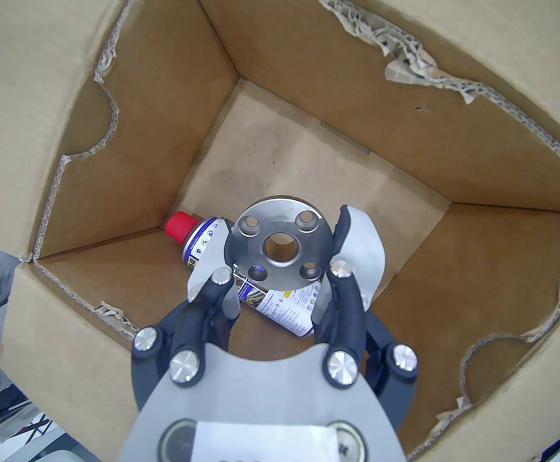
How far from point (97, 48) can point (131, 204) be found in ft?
0.43

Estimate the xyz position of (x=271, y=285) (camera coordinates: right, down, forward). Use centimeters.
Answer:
(0.0, 3.6, 12.1)

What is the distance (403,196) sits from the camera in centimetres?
23.6

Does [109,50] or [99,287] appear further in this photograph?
[99,287]

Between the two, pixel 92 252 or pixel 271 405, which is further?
pixel 92 252

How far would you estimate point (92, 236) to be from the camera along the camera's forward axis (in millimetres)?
180

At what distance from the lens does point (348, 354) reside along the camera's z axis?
0.06 meters

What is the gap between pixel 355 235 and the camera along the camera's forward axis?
0.09m

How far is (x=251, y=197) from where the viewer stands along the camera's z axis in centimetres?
26.3

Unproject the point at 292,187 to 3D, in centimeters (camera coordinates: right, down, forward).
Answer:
(2.6, -4.3, 25.4)

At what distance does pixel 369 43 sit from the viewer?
0.10 meters

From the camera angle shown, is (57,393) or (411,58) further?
(57,393)

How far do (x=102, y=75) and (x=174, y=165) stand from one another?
0.12 meters

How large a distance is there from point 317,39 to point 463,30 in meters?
0.07

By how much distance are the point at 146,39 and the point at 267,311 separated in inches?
9.46

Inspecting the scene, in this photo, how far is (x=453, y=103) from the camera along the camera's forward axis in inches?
4.05

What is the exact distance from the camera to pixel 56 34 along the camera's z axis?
10.1 centimetres

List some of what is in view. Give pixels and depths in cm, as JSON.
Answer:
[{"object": "red cap", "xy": [179, 223], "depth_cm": 23.1}, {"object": "spray can", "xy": [267, 298], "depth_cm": 20.9}, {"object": "round metal flange", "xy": [278, 249], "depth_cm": 12.5}, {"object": "box", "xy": [393, 144], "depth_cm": 18.7}]
